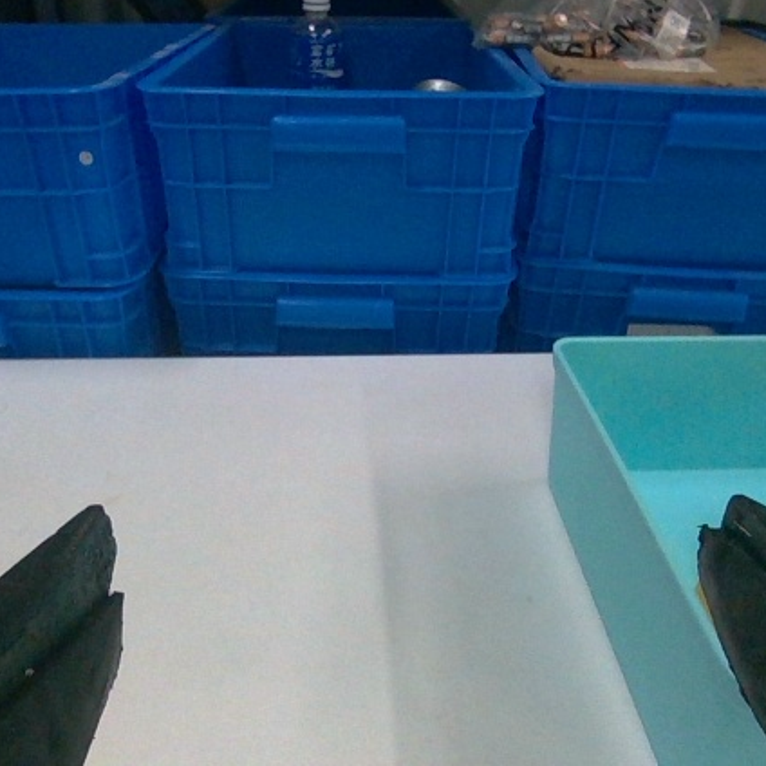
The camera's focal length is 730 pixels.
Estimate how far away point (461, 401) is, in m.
0.555
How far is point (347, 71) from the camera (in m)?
0.885
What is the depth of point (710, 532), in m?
0.103
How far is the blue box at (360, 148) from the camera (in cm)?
57.2
